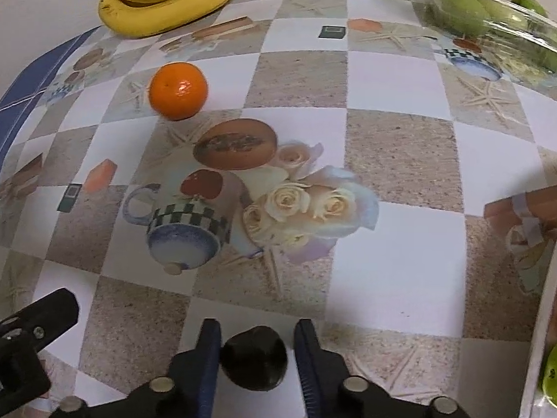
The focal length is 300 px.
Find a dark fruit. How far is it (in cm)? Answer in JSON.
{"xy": [254, 359], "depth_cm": 10.9}
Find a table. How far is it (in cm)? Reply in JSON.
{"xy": [399, 247], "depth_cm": 13.1}
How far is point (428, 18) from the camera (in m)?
0.179
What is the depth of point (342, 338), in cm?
12.5
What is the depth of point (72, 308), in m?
0.127
